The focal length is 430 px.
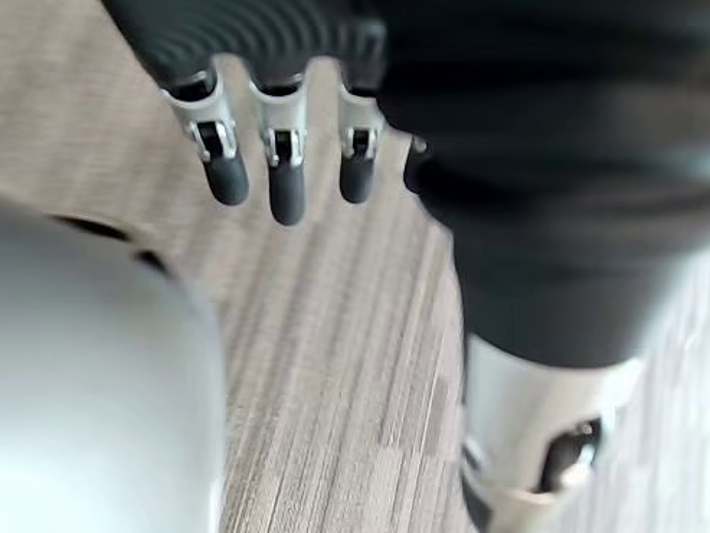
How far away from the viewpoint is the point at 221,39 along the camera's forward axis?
100mm

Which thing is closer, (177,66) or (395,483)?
(177,66)

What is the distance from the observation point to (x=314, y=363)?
0.670 metres

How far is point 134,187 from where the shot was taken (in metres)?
0.553

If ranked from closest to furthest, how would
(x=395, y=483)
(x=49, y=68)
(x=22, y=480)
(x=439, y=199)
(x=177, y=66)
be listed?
(x=439, y=199), (x=177, y=66), (x=22, y=480), (x=49, y=68), (x=395, y=483)

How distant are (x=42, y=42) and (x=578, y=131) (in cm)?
66.5

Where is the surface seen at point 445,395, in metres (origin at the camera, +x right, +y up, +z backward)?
(0.170, -0.244, -0.817)

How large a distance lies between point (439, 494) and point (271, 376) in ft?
1.344

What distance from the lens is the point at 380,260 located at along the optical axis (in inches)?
30.31

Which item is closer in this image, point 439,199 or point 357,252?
point 439,199

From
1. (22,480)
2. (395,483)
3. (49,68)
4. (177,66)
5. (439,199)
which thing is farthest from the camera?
(395,483)

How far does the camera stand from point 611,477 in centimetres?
109.3

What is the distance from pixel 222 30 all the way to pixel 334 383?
2.087 ft

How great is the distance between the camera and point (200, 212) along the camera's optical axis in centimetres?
59.8

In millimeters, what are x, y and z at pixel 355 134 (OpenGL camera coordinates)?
(0, 48, -159)

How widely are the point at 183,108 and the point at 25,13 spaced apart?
54.0 centimetres

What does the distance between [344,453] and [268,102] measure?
62.8 cm

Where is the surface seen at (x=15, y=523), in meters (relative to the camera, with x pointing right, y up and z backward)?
(-0.120, -0.091, -0.140)

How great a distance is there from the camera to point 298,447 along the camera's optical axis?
636 millimetres

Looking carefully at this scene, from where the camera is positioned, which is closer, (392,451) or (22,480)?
(22,480)

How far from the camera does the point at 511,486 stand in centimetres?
9.1

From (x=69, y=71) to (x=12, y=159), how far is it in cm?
13.3

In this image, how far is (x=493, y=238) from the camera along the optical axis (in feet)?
0.222
